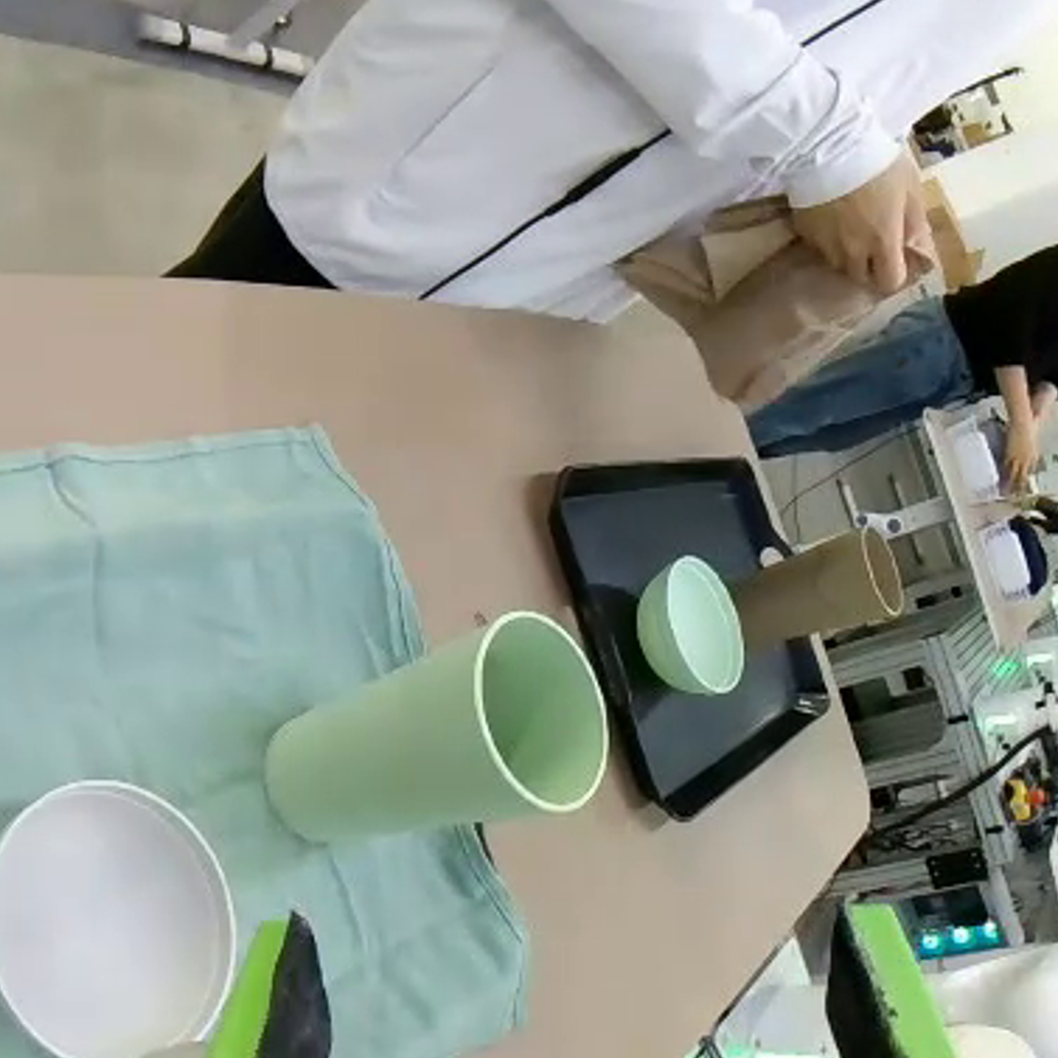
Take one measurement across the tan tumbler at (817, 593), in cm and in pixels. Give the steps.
Real size ≈ 7.6 cm
Opposite edges: (808, 549), (826, 631)
Apparent size = sqrt((826 - 808)^2 + (631 - 549)^2) = 84 px
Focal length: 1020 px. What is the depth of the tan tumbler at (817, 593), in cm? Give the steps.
Distance = focal length * real size / apparent size = 1020 * 7.6 / 84 = 92.3 cm
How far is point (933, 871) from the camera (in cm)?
258.9
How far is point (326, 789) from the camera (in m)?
0.457
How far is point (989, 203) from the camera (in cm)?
439.6
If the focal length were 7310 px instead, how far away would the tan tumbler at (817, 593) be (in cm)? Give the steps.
Distance = focal length * real size / apparent size = 7310 * 7.6 / 84 = 661.4 cm
